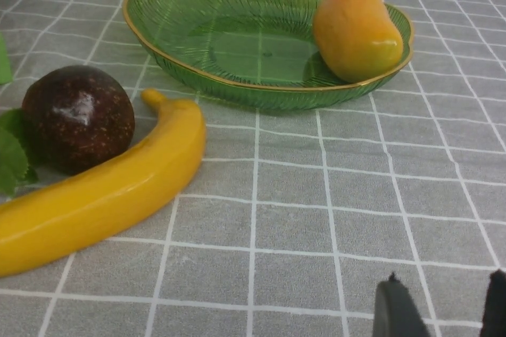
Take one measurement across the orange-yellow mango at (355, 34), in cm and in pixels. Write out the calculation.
Physical size: about 6.5 cm
Edge pixels: (319, 51), (391, 19)
Size in pixels = sqrt((391 - 319)^2 + (51 - 19)^2) = 79 px
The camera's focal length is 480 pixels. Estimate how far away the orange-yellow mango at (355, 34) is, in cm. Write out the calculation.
Distance from the camera = focal length * physical size / size in pixels = 480 * 6.5 / 79 = 39.5 cm
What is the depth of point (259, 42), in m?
0.48
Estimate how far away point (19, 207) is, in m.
0.25
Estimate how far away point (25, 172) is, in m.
0.28
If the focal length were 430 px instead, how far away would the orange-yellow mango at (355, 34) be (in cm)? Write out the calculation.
Distance from the camera = focal length * physical size / size in pixels = 430 * 6.5 / 79 = 35.4 cm
